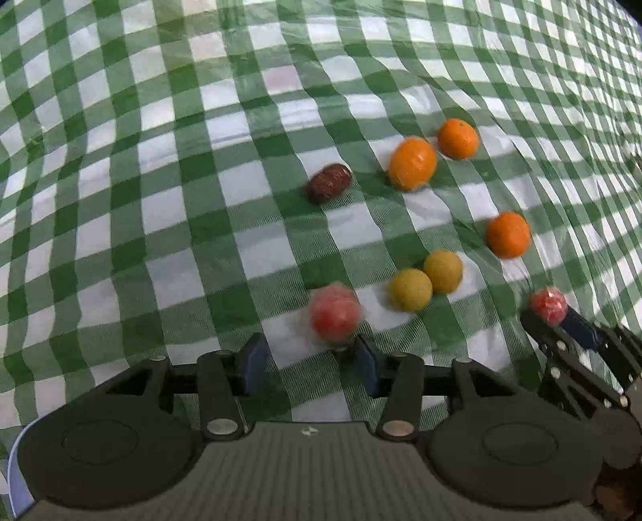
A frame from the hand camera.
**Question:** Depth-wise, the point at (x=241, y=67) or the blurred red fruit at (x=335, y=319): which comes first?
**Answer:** The blurred red fruit at (x=335, y=319).

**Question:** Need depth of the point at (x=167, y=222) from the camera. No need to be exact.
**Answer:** 18 centimetres.

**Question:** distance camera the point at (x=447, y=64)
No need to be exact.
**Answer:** 26 centimetres.

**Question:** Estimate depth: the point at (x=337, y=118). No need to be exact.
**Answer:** 23 centimetres.

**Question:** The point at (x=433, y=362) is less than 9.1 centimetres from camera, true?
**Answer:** No.

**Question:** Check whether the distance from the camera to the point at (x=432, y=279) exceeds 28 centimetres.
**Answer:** No.

